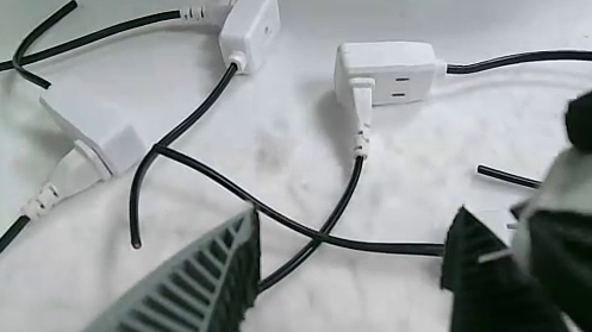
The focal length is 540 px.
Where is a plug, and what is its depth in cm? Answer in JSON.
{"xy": [249, 33], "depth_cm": 25.2}
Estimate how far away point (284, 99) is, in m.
0.245
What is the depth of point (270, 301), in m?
0.189
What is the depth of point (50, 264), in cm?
20.0
